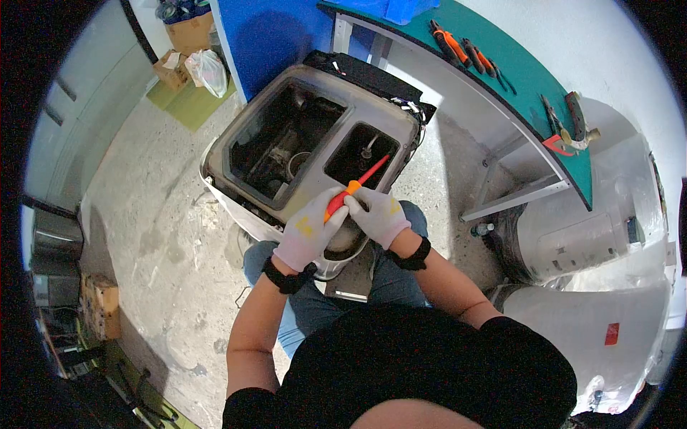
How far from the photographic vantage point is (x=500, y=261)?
3.381 ft

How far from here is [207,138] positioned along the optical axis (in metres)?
0.958

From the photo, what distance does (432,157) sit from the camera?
1165mm

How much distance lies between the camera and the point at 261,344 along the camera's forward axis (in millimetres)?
280

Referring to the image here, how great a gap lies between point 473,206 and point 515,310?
0.642 m

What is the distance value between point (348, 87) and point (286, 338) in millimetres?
630

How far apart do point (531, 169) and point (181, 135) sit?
2.415 meters

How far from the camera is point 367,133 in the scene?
47.3 centimetres

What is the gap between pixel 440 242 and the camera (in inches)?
42.65

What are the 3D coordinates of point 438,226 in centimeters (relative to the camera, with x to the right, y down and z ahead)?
(40.8, 0.2, 110.2)

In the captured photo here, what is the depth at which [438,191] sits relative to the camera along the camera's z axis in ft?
3.740

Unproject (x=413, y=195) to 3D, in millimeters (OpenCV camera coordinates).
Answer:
(274, -158, 1102)

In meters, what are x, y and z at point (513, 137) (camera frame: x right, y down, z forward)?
(1.075, -0.617, 1.179)

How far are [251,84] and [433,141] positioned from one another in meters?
1.025

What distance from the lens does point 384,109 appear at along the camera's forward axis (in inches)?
18.44

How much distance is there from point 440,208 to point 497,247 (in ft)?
1.312

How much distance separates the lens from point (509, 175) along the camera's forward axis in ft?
4.054

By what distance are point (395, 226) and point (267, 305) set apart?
238mm
